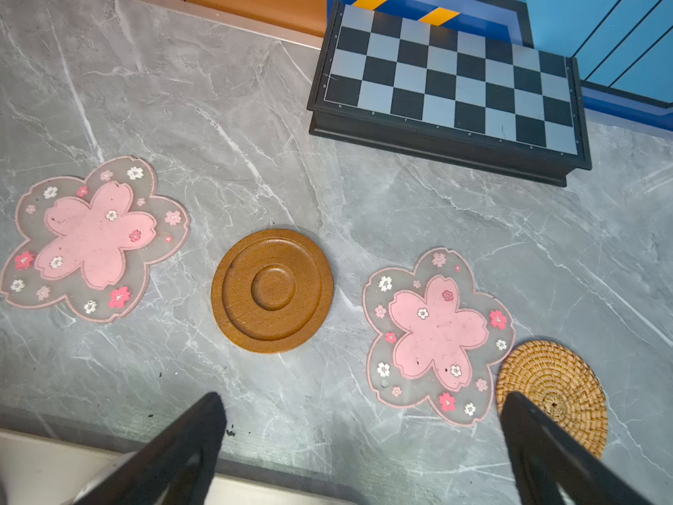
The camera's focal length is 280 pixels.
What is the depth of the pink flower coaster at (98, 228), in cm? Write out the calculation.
Real span ≈ 14.9 cm
Edges: (80, 315), (117, 157)
Span in pixels = √((117 − 80)² + (315 − 157)²) = 162 px
Depth = focal length × real span ÷ span in pixels = 280 × 14.9 ÷ 162 = 25.8 cm
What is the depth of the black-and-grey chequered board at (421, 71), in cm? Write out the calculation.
Real span ≈ 28.5 cm
Edges: (333, 52), (570, 105)
Span in pixels = √((570 − 333)² + (105 − 52)²) = 243 px
Depth = focal length × real span ÷ span in pixels = 280 × 28.5 ÷ 243 = 32.8 cm
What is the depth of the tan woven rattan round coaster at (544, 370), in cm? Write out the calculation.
Real span ≈ 10.4 cm
Edges: (502, 365), (606, 413)
Span in pixels = √((606 − 502)² + (413 − 365)²) = 115 px
Depth = focal length × real span ÷ span in pixels = 280 × 10.4 ÷ 115 = 25.3 cm
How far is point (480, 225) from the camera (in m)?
0.318
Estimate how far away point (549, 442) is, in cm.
7.1
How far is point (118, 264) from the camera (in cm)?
26.3
